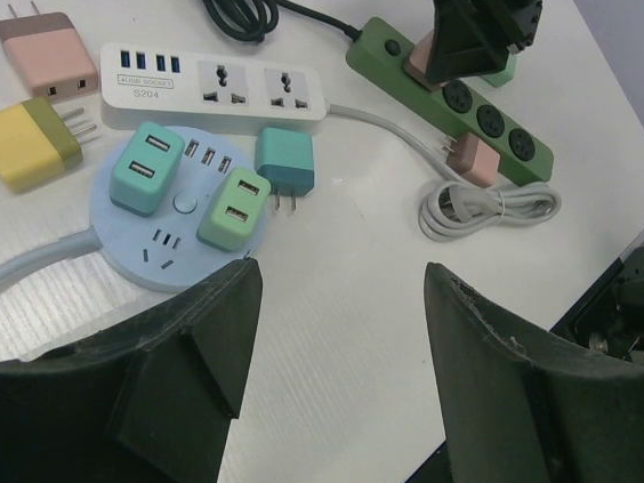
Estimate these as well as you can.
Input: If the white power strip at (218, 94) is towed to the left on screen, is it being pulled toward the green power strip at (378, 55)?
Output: No
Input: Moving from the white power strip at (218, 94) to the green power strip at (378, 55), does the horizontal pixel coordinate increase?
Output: Yes
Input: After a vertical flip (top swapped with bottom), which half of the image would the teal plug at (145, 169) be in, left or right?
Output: Left
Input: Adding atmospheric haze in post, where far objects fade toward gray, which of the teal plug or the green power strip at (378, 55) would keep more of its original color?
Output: The teal plug
